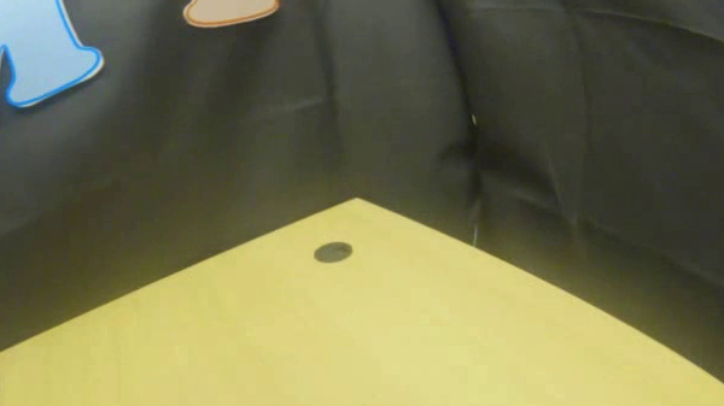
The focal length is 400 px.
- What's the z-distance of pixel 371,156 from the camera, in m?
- The depth is 0.694 m.
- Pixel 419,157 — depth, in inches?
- About 27.8 in.
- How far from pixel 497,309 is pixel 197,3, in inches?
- Somewhere around 24.3 in.
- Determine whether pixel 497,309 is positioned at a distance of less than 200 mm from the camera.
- No
